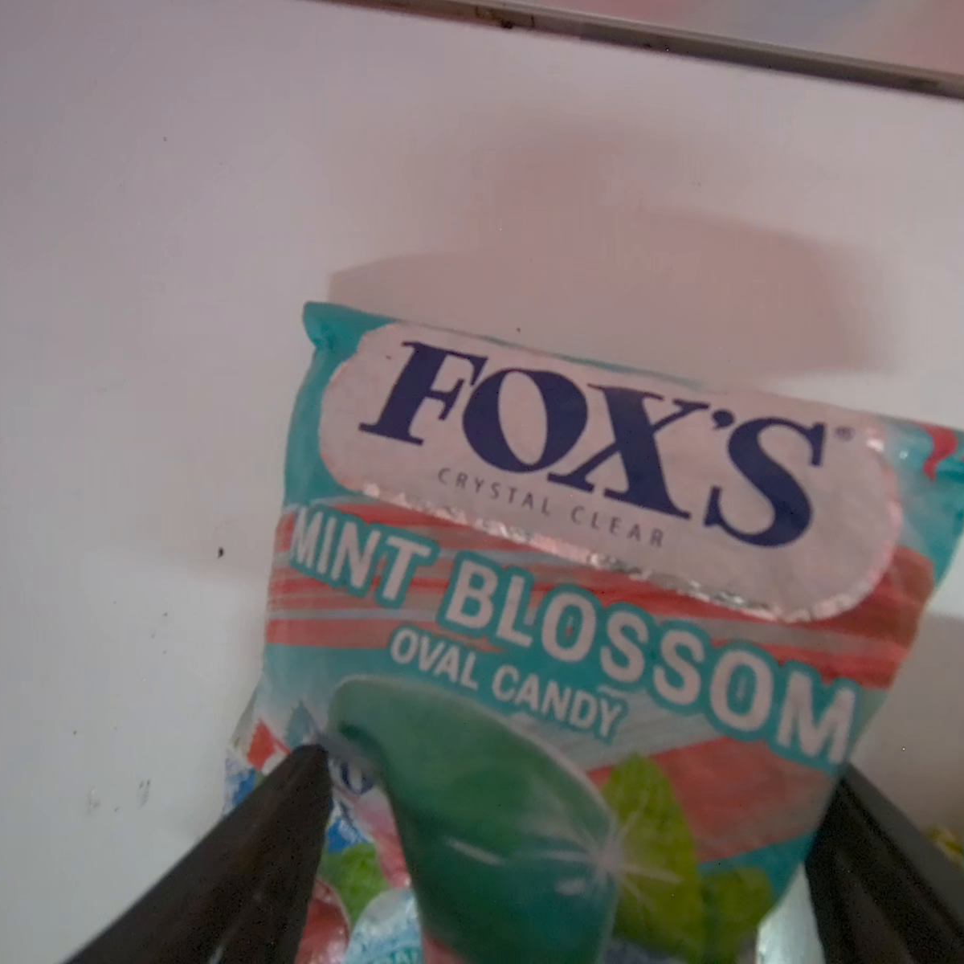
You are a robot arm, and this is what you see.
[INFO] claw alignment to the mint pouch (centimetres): 1 right and 4 up
